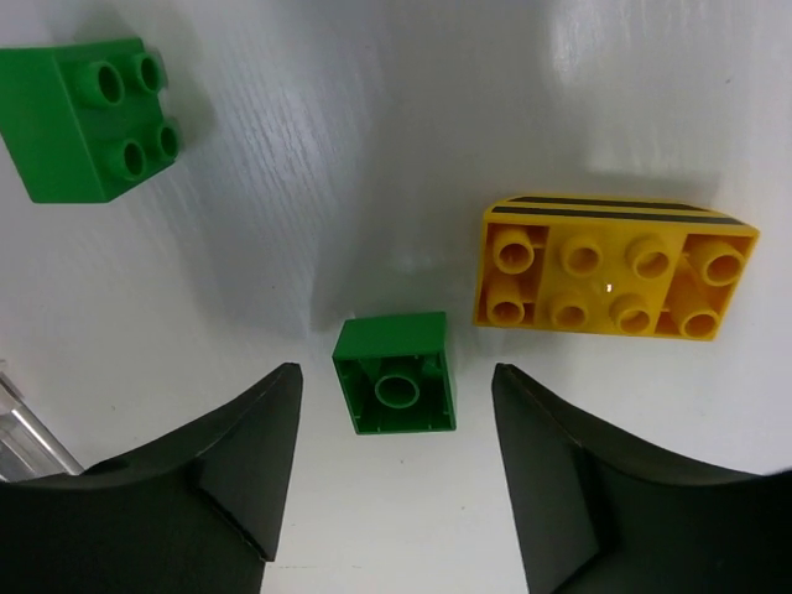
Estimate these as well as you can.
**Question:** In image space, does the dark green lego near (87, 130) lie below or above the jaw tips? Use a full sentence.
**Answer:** The dark green lego near (87, 130) appears above the jaw tips in the picture.

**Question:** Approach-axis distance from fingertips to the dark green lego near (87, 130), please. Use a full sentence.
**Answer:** Along the gripper's pointing direction, the dark green lego near (87, 130) lies ahead of the fingertips by 1.3cm.

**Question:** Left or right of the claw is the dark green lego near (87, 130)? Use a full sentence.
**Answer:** For alignment with the dark green lego near (87, 130), the direction of travel is left.

